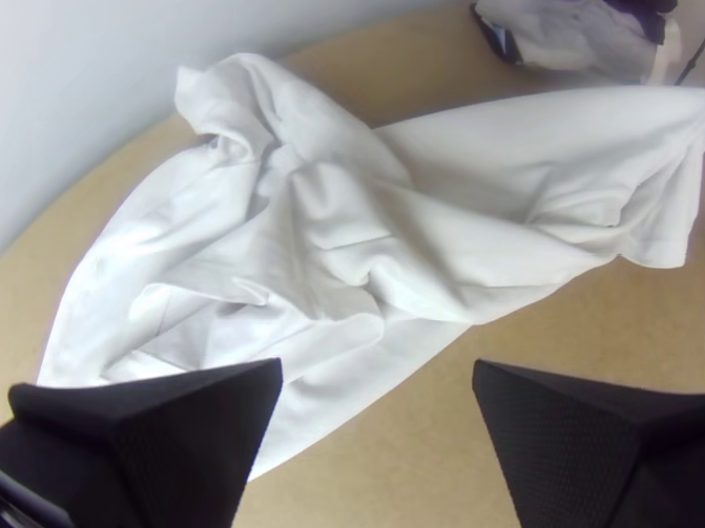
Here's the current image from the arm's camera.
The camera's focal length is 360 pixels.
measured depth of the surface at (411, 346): 23.6 cm
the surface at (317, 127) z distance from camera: 27.8 cm
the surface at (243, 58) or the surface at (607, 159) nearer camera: the surface at (607, 159)
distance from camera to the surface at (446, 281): 21.7 cm
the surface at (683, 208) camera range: 20.1 cm
